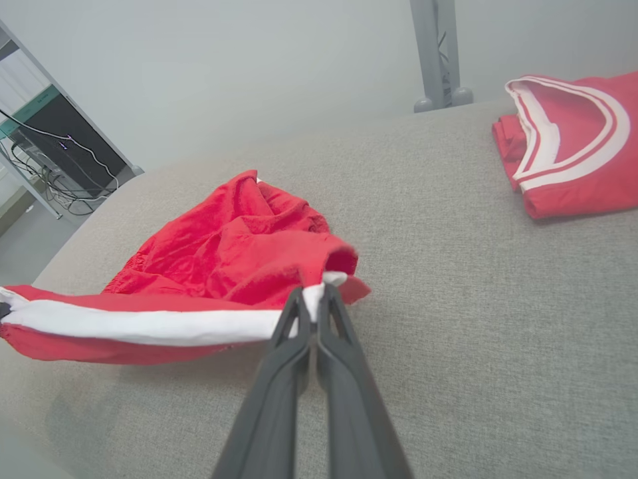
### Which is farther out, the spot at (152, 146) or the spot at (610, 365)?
The spot at (152, 146).

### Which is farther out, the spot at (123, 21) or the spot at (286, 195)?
The spot at (123, 21).

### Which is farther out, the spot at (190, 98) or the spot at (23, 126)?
The spot at (23, 126).

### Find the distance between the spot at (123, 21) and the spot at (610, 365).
100.3 centimeters.

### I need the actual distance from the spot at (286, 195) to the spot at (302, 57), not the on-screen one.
50.0 centimeters.

